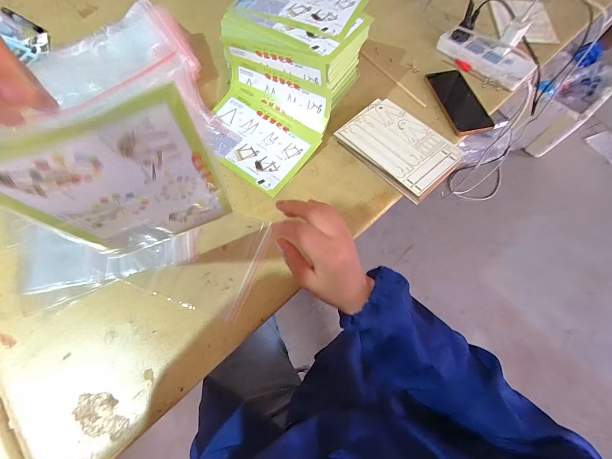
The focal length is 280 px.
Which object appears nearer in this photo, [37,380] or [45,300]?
[37,380]

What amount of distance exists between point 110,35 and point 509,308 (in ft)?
4.90

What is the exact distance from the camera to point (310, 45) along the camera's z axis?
0.43m

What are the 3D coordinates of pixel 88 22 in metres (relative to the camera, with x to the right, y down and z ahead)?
(-0.495, -0.471, 0.629)

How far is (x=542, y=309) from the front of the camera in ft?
4.06

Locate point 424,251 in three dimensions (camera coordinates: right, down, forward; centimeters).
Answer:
(52.8, 10.0, 125.2)

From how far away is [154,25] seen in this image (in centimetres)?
54.6

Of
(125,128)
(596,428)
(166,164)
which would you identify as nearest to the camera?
(125,128)

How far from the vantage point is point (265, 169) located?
1.573 feet

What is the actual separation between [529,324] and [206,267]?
4.155 feet

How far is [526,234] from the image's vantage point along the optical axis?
1.18m

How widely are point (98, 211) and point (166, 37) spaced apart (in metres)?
0.47

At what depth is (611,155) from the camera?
1.42 metres

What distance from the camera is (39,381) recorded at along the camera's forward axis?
1.090 feet

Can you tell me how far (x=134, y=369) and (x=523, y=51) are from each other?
887mm

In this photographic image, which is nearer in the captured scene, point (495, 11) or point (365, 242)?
point (495, 11)

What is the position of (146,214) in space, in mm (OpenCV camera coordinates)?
(-159, -15, 274)

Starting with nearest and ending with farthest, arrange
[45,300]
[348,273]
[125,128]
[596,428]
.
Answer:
[125,128], [348,273], [45,300], [596,428]

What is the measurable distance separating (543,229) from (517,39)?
2.931ft

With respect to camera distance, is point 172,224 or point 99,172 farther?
point 172,224

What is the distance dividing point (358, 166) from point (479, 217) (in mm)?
1011

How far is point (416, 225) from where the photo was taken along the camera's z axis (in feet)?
4.19

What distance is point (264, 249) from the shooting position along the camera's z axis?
0.42 metres
